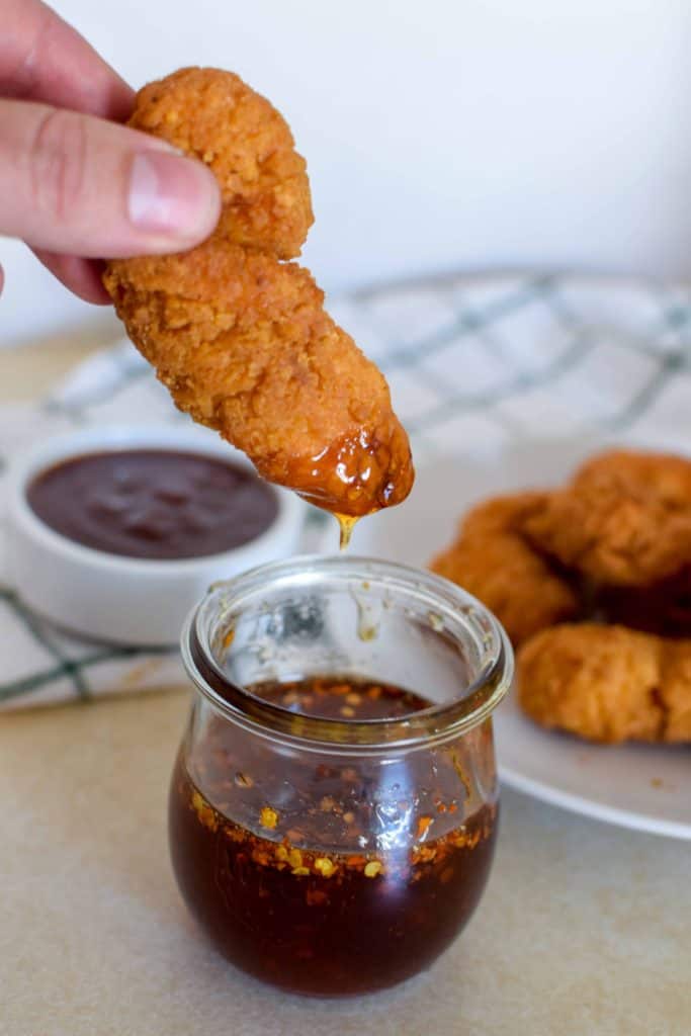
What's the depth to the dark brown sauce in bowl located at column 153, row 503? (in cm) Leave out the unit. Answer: 53.5
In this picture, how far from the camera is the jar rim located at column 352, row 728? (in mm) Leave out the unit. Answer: 355
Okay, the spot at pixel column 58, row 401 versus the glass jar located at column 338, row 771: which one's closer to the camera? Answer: glass jar located at column 338, row 771
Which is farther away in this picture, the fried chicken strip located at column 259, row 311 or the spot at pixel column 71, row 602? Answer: spot at pixel column 71, row 602
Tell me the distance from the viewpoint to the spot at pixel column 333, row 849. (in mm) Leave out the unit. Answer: 363
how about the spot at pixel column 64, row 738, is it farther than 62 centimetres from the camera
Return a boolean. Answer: False
